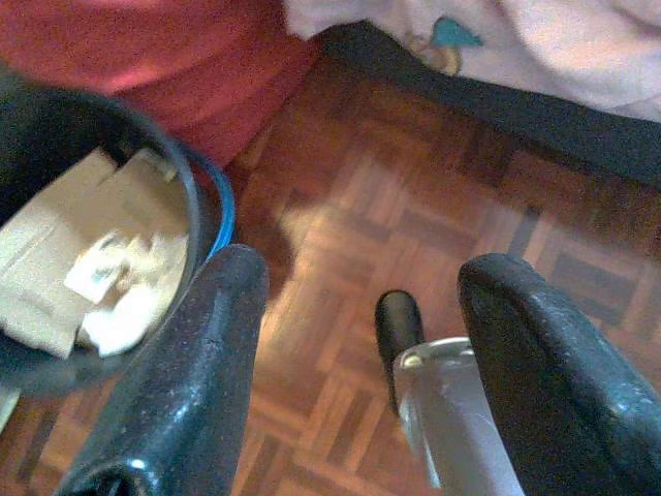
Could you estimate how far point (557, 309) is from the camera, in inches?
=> 2.7
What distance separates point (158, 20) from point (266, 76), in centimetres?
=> 19.7
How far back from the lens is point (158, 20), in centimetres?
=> 38.4
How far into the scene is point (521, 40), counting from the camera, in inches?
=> 13.7
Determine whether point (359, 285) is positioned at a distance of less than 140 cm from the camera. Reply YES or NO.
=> YES
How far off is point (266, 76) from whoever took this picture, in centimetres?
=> 56.6
